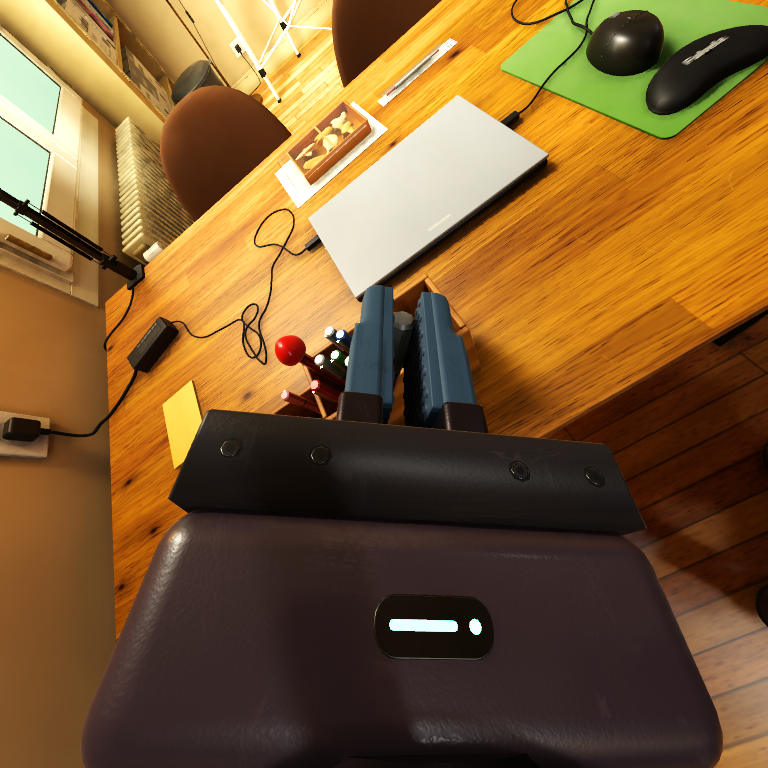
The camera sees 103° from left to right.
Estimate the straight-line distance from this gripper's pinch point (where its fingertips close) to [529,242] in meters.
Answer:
0.34

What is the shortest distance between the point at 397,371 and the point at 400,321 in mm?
27

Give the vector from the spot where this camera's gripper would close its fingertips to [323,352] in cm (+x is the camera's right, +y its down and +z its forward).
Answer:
(-7.0, -0.9, 19.5)

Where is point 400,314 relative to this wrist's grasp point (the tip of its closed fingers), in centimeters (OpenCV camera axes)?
(0.0, -0.3, -0.9)

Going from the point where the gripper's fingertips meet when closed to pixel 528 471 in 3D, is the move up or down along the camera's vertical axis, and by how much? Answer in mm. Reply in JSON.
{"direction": "down", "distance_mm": 44}

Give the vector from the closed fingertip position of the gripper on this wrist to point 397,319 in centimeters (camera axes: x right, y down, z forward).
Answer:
(-0.1, -0.1, -1.1)

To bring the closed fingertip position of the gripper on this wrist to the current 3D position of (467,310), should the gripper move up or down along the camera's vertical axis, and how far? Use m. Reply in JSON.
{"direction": "up", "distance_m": 0.069}

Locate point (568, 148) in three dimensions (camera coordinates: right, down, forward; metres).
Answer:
(0.243, -0.310, 0.402)

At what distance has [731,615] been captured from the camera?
2.378 feet

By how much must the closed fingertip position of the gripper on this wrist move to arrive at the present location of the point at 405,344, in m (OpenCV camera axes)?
(0.002, 0.008, -0.005)

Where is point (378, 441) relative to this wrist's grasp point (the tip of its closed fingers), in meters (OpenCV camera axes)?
(-0.008, 0.037, -0.062)

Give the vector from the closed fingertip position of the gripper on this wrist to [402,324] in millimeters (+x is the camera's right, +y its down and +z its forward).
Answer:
(1, 2, -12)

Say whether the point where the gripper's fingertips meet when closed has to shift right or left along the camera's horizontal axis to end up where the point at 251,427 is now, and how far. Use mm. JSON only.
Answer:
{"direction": "left", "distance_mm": 34}

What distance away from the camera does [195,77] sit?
1832 mm

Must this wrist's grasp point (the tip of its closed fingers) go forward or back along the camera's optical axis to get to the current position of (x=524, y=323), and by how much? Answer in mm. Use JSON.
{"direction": "forward", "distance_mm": 226}

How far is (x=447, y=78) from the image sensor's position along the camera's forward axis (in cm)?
53.6

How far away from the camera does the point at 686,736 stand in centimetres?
4.5

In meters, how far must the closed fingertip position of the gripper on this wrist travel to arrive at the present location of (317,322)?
0.38
